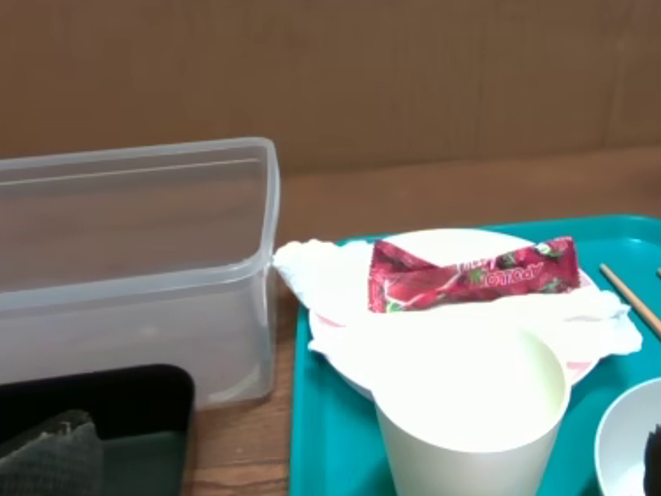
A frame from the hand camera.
1. Compare point (572, 277) with point (69, 127): which one is closer to the camera?
point (572, 277)
2. Give me the range from the camera to point (315, 199). (in metres) Digits only.
0.567
3. From this vantage point, how far off is point (220, 57), in metres? Digits only.
0.567
4. How far off is point (176, 111) from whoever took this picture, in metres? Digits only.
0.596
5. If you stretched a string from point (315, 199) straight to point (69, 127), how long would it be, in metres? Digits only.
0.267
